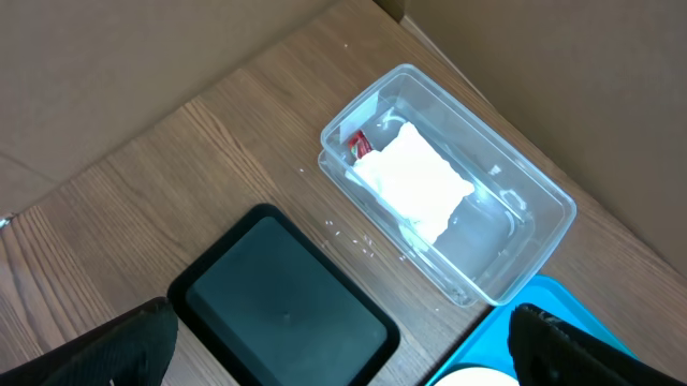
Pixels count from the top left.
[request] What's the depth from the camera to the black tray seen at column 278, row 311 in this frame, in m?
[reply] Its depth is about 0.483 m.
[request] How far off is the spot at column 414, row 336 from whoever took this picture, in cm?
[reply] 48.9 cm or so.
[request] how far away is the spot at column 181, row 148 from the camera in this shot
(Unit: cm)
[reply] Close to 55.1 cm.
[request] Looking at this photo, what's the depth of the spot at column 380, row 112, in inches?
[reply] Looks like 22.1 in.
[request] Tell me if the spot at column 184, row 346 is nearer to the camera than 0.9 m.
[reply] yes
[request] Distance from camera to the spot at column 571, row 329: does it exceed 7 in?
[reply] no
